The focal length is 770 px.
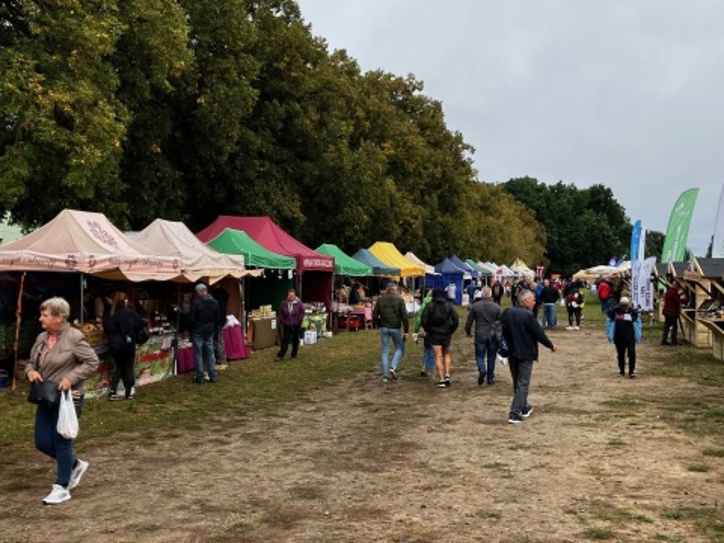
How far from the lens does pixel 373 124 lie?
125 feet

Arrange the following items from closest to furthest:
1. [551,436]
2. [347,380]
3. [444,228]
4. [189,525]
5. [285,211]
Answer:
[189,525], [551,436], [347,380], [285,211], [444,228]

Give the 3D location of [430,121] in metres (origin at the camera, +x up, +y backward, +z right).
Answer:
(9.23, -47.08, 4.23)

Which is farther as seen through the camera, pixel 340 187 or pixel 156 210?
pixel 340 187

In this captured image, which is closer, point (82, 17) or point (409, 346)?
point (82, 17)

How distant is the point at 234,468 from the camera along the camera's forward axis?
750 centimetres

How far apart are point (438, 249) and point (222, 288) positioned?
98.7 ft

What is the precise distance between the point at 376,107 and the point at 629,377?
84.4 ft

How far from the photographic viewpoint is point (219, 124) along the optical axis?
903 inches

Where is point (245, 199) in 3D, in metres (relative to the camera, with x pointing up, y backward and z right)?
(2.41, -25.99, -3.92)

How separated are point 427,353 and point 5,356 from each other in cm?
714

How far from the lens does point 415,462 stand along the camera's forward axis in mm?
7597

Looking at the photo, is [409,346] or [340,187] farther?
[340,187]

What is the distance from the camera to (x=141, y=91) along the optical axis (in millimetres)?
20142

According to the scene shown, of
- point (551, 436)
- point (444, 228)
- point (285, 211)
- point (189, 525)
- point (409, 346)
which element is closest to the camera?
point (189, 525)

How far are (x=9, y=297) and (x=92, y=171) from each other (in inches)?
151

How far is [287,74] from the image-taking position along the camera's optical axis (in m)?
27.6

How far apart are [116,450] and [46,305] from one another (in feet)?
8.70

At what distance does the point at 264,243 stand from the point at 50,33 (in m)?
7.56

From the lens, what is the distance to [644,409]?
35.0ft

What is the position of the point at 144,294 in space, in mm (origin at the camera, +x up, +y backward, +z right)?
(-468, -15602, -4363)

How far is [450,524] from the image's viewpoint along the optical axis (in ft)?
18.4

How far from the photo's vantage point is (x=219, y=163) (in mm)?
25713
